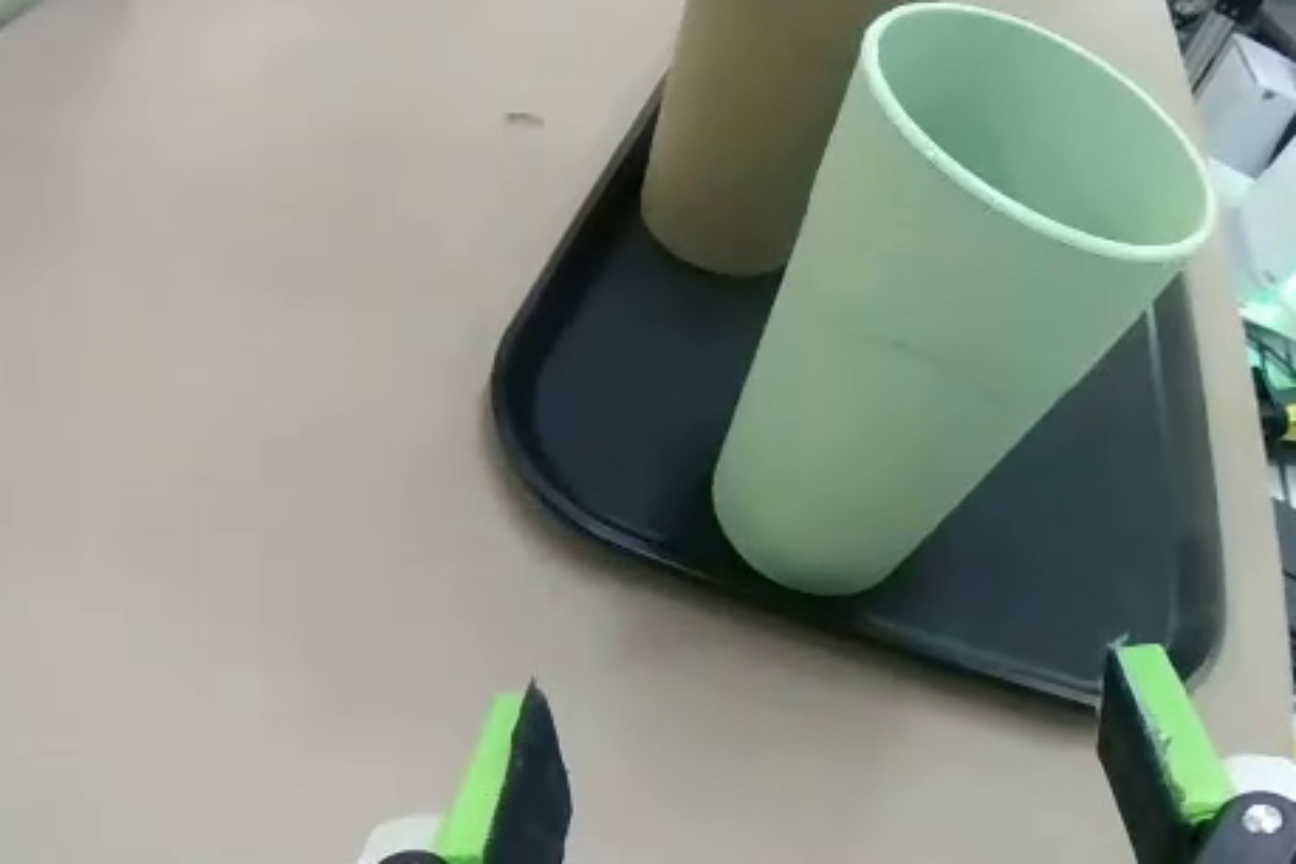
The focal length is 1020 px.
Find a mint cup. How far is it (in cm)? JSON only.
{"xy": [967, 292], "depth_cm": 19.9}
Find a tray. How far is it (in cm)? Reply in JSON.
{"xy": [1088, 546], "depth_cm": 34.9}
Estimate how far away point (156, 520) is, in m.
0.241
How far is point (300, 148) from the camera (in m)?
0.354
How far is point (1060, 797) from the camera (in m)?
0.280
